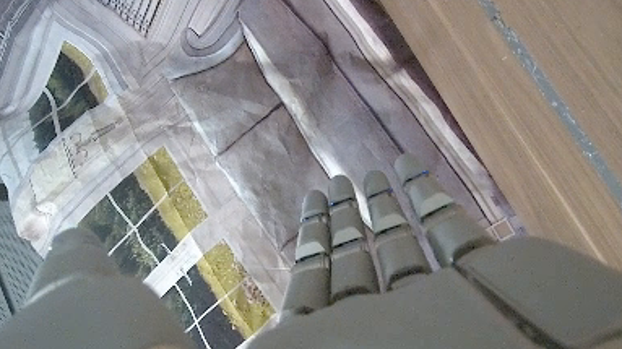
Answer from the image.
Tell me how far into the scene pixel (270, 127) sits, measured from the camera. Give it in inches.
24.8 inches

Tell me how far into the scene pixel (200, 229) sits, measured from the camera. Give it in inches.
23.4 inches

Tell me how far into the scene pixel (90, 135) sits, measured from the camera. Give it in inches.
27.3 inches

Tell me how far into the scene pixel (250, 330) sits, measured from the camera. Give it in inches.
22.4 inches

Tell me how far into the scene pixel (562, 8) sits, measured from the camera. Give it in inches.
9.1 inches

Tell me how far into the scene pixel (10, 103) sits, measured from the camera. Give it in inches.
32.2 inches

